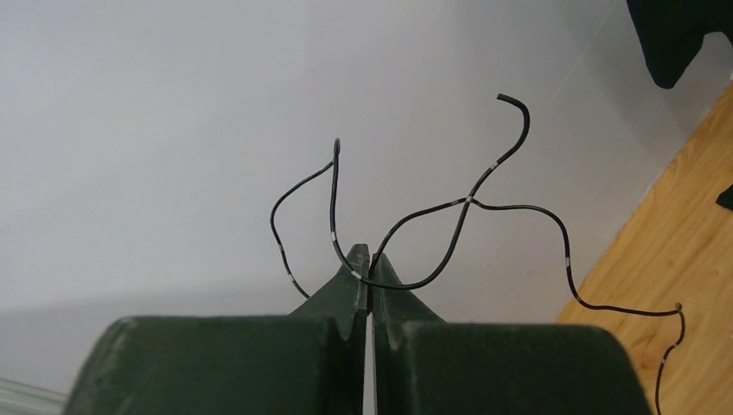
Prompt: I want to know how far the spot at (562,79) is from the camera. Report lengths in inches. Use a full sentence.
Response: In camera coordinates, the spot at (562,79) has a depth of 20.0 in.

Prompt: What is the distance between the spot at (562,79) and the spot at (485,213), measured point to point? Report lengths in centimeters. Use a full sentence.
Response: The spot at (562,79) and the spot at (485,213) are 21.1 cm apart.

